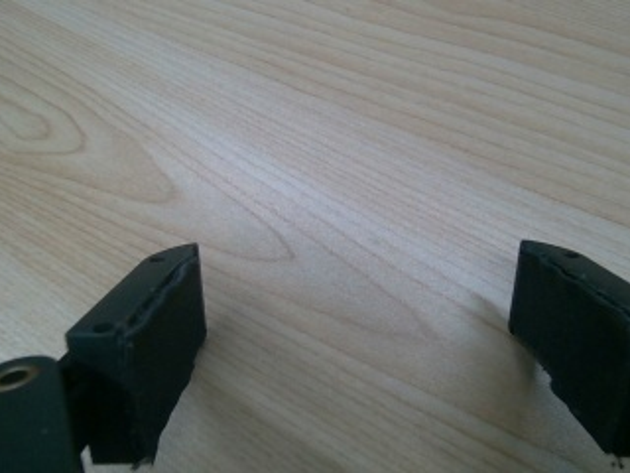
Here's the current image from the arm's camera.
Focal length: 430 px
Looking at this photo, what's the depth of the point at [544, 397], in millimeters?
94 millimeters

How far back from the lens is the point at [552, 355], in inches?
3 inches

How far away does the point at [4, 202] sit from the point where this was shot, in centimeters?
12 centimeters

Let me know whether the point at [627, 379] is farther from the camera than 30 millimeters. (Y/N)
Y

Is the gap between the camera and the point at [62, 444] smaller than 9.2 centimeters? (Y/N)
Y

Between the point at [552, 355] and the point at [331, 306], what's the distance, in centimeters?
5 centimeters

